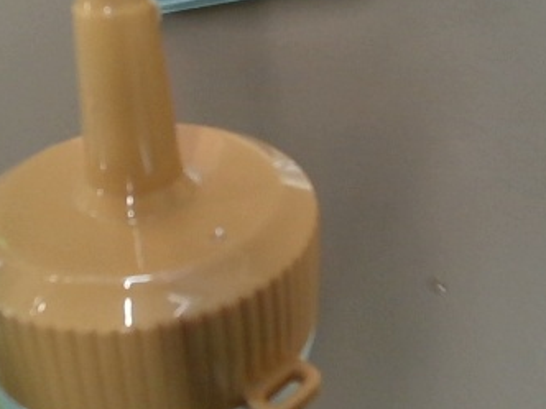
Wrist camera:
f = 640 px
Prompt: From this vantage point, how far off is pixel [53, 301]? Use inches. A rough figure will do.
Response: That's 3 in.

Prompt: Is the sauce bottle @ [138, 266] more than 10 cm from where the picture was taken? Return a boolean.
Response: False

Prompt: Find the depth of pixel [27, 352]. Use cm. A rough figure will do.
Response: That's 8 cm.

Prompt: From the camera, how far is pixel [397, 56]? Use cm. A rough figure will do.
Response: Somewhere near 31 cm.

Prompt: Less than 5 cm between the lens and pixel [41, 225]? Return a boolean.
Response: False

